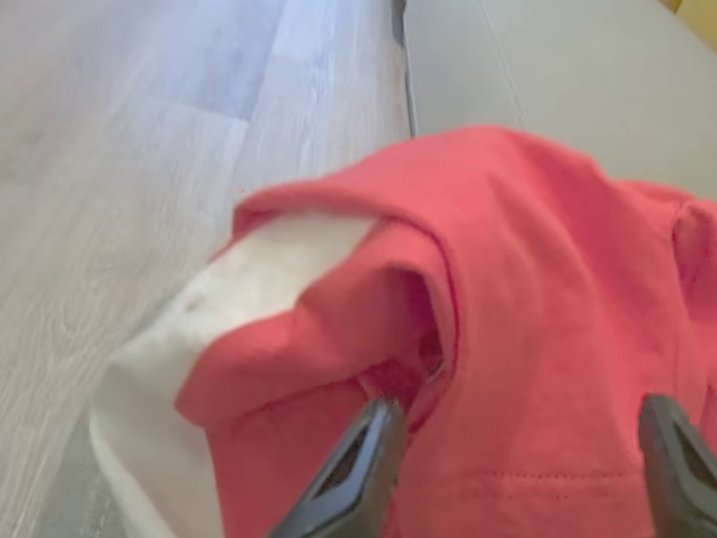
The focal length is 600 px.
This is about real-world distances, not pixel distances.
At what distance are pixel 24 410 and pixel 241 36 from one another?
99.2 centimetres

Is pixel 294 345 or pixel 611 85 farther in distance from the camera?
pixel 611 85

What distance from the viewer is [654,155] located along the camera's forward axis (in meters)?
0.591

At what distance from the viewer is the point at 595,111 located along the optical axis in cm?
64.0

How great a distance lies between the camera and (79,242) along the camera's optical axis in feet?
2.786

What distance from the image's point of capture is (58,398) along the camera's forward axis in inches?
26.59

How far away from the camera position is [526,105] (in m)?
0.651

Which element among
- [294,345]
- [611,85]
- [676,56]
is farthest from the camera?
[676,56]

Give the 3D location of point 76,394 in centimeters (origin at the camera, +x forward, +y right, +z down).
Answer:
(68.4, -27.4, 12.9)

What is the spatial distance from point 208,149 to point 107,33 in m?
0.386

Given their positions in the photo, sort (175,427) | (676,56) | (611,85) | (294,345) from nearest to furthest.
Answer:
(294,345) → (175,427) → (611,85) → (676,56)

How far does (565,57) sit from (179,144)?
0.615 meters

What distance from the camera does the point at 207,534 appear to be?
0.528 feet

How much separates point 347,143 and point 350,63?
0.366m

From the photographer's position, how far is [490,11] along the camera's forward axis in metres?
0.878

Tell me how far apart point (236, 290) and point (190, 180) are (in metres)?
0.879

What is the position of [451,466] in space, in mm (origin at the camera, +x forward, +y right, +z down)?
(133, 21, 45)

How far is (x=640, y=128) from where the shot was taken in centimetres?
63.5

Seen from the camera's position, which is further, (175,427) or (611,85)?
(611,85)

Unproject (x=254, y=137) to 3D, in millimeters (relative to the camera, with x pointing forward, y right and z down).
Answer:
(1132, -167, -221)

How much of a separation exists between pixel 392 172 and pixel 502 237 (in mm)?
34

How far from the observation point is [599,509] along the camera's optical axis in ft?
0.435
